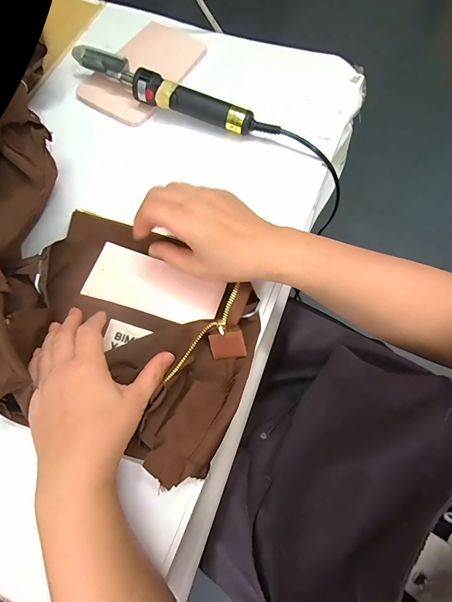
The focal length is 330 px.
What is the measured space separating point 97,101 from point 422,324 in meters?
0.486

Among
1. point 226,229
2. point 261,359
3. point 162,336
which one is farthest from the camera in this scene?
point 261,359

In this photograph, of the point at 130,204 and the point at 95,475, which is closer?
the point at 95,475

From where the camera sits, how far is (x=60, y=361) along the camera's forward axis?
0.281 metres

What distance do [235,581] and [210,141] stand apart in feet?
1.880

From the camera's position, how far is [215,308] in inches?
13.76

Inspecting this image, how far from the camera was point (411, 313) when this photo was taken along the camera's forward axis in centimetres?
29.3

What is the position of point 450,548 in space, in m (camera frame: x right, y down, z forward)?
(0.126, 0.139, 0.185)

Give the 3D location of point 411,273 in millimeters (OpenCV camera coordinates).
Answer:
(172, -26, 305)

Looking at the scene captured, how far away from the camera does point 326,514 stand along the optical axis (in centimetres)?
23.8

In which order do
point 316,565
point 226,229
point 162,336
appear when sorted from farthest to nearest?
point 162,336
point 226,229
point 316,565

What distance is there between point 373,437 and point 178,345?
191mm

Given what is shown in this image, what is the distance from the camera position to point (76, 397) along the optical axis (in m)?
0.257

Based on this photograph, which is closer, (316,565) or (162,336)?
(316,565)

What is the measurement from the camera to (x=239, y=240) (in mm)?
285

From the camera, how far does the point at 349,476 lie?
24.2 centimetres

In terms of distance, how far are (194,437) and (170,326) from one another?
0.117m

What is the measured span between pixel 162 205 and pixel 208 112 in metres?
0.212

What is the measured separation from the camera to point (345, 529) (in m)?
0.220

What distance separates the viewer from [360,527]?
213 mm

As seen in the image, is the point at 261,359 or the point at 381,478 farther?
the point at 261,359

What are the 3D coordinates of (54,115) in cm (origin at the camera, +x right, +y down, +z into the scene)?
(-23.5, -25.5, 45.2)

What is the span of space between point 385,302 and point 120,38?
1.796ft
